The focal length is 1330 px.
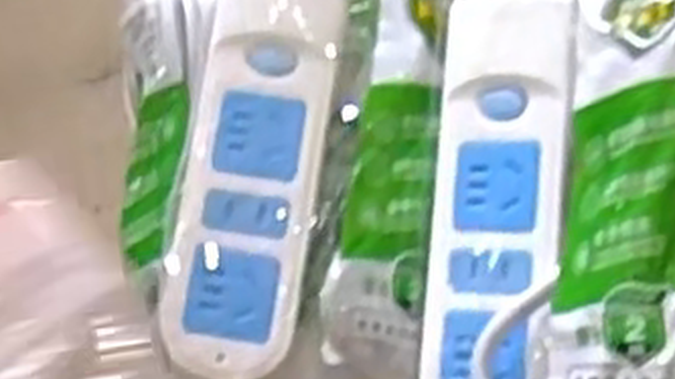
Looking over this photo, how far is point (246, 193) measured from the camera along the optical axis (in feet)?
1.69

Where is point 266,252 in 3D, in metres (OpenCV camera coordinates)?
(-0.028, 0.024, 0.516)

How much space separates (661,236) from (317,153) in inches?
5.76

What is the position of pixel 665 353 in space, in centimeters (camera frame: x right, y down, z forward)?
(10.5, 5.2, 42.9)

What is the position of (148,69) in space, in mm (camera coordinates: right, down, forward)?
(-83, -52, 577)

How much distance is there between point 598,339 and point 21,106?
1.031 ft

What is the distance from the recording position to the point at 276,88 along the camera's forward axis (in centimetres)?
52.9

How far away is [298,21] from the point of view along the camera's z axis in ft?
1.76

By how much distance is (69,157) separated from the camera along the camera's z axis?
61.6cm

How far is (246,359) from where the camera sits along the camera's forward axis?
511mm

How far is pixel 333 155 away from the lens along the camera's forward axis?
534 millimetres

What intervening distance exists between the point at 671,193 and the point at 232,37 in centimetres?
19.1

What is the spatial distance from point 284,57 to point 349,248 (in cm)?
8.5

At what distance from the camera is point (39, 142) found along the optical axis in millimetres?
620

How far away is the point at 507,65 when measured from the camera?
0.50 m

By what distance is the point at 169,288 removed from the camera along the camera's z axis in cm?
51.5
